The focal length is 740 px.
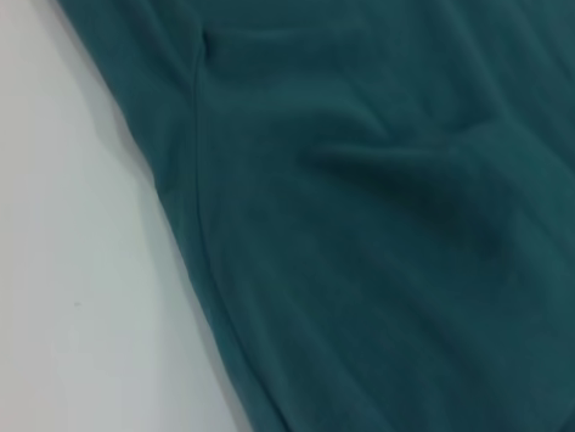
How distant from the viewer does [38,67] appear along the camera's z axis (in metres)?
0.272

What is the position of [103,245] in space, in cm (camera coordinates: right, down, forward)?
(-6.0, 0.9, 24.0)

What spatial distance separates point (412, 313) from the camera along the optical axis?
0.260 metres

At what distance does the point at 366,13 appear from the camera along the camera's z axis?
33.9cm

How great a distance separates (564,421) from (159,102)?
0.182 m

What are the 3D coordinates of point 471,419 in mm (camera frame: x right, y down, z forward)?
(60, 67, 244)

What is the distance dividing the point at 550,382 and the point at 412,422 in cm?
5.9

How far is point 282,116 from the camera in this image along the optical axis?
280 millimetres

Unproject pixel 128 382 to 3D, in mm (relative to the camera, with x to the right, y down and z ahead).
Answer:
(-47, 49, 218)

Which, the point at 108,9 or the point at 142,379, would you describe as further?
the point at 108,9

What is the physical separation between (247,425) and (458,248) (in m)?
0.110

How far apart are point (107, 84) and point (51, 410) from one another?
0.123 metres

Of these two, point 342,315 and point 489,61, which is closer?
point 342,315

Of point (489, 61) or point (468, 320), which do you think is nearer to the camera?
point (468, 320)

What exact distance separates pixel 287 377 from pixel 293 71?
0.133 metres

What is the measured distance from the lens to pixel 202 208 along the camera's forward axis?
254mm

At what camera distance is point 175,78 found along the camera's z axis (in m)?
0.281

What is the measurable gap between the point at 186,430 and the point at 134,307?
4.2 centimetres

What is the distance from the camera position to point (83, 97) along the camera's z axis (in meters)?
0.270

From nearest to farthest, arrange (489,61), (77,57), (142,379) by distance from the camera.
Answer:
(142,379) → (77,57) → (489,61)

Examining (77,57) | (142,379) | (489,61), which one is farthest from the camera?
(489,61)

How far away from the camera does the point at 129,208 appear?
0.821 feet

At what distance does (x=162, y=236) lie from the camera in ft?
0.815
